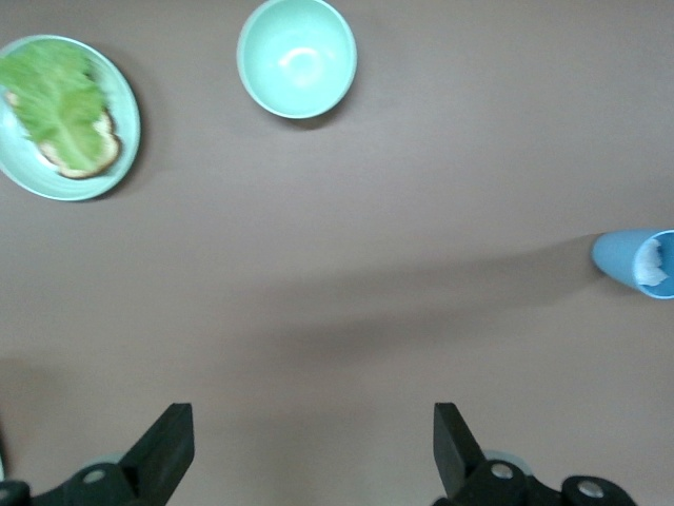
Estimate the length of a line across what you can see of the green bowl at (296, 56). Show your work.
True span: about 14.2 cm
Edges: (236, 60), (357, 60)
Span in pixels = 357 - 236 = 121 px
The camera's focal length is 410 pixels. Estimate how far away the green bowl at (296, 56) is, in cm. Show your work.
Depth = focal length * true span / span in pixels = 410 * 14.2 / 121 = 48.1 cm
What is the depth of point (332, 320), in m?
0.58
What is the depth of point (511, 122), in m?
0.53
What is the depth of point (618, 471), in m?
0.60
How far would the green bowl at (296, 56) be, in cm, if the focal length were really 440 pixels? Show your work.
Depth = focal length * true span / span in pixels = 440 * 14.2 / 121 = 51.6 cm
